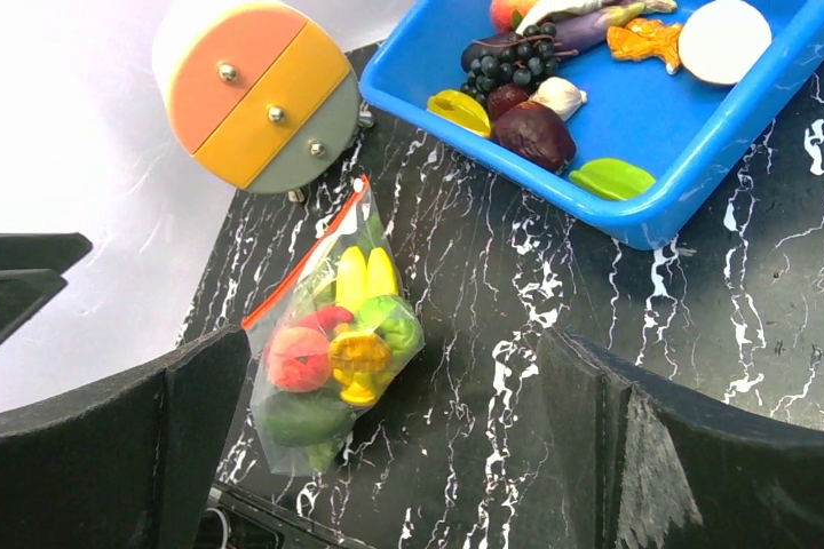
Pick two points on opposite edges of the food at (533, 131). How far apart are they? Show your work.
Physical size: about 7.9 cm
Edge pixels: (502, 115), (574, 153)
Size in the image = sqrt((574 - 502)^2 + (153 - 115)^2) = 81 px
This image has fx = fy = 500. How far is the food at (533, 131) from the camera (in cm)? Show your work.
Distance from the camera = focal length * physical size / size in the image = 500 * 7.9 / 81 = 48.8 cm
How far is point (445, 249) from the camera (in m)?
0.564
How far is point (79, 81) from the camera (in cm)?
71.3
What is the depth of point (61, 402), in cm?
8.6
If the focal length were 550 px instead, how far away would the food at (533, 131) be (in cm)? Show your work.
Distance from the camera = focal length * physical size / size in the image = 550 * 7.9 / 81 = 53.6 cm
